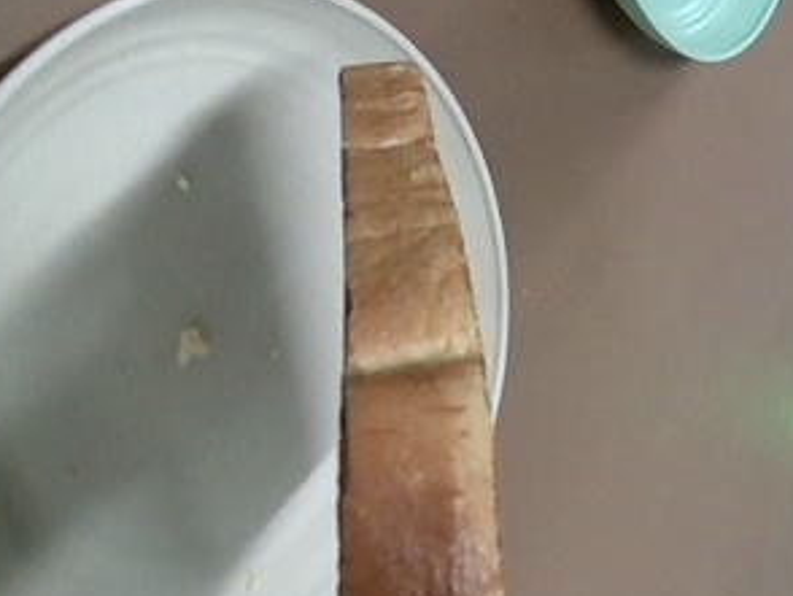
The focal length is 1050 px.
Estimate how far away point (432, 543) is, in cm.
10.8
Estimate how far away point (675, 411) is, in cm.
51.9
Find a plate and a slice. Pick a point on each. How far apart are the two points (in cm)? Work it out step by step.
Plate: pixel (79, 408), depth ≈ 24.3 cm
Slice: pixel (419, 438), depth ≈ 11.2 cm
Offset across the image ≈ 9.0 cm
Depth offset = 24.3 − 11.2 = 13.1 cm
Distance = √(offset across the image² + depth offset²) = √(9.0² + 13.1²) = 15.9 cm
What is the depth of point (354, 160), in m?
0.158
